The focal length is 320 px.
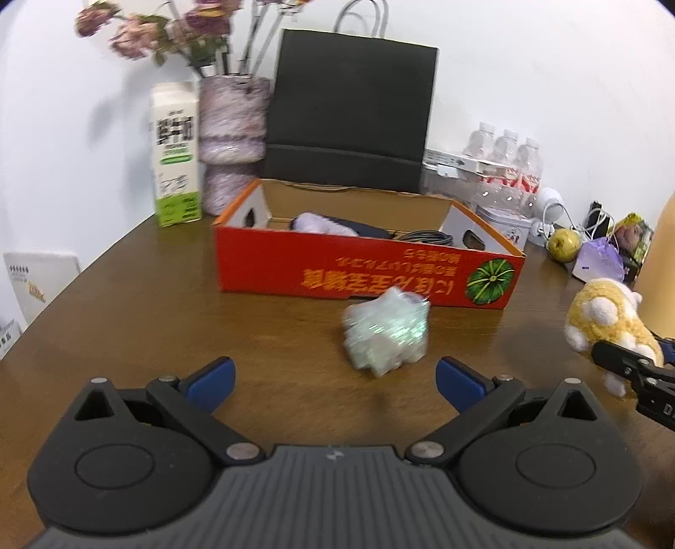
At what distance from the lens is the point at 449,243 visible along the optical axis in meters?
0.414

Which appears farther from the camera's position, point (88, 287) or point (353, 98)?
point (353, 98)

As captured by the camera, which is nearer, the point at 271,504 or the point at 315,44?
the point at 271,504

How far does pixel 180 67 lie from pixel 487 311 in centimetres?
68.0

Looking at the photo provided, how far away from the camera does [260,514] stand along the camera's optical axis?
0.134ft

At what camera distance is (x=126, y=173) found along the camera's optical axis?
1.826 feet

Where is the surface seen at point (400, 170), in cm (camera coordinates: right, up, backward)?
(10.5, 18.0, -48.0)

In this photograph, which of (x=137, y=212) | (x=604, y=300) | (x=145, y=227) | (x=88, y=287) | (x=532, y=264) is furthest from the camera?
(x=137, y=212)

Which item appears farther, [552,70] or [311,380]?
[552,70]

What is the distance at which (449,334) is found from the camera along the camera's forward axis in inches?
11.32

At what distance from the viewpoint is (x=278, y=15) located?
0.430 meters

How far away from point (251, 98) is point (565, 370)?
0.550 meters

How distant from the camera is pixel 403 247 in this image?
11.38 inches

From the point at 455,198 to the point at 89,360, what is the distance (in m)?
0.569

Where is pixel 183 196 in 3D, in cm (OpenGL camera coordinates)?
(-24.4, 13.6, -45.1)

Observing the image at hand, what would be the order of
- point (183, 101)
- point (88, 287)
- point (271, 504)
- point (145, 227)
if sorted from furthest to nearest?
point (145, 227) > point (183, 101) > point (88, 287) > point (271, 504)

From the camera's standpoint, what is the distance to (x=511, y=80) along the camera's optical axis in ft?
1.611

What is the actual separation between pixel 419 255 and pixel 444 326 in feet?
0.247

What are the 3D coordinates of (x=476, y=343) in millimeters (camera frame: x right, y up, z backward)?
(136, -60, -278)

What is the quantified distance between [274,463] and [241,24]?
2.201 ft

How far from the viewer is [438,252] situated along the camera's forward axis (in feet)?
0.961

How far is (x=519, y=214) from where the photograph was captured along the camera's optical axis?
0.588m
